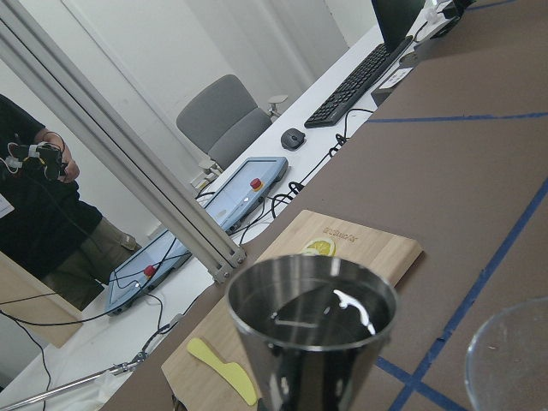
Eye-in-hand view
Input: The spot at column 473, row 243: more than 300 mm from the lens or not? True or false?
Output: true
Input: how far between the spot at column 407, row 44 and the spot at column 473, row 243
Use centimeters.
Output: 102.2
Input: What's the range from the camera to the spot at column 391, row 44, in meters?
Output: 0.906
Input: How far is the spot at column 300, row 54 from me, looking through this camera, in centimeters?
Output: 254.4
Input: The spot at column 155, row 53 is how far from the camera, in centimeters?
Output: 240.7
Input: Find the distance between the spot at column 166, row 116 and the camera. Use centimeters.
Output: 250.5
